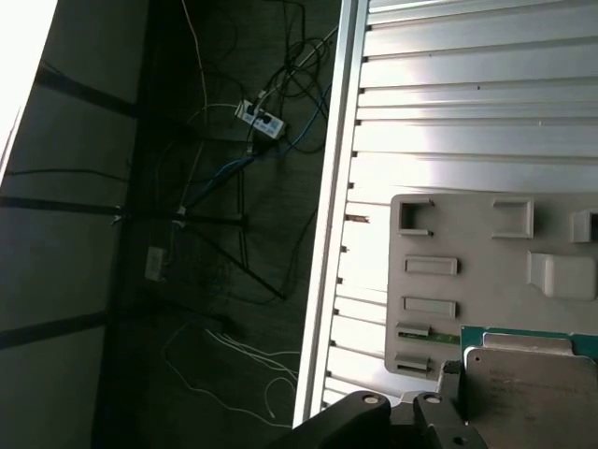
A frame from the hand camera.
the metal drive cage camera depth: no metal drive cage visible
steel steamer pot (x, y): no steel steamer pot in view
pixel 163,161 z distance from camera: 1390mm
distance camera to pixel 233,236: 1197mm
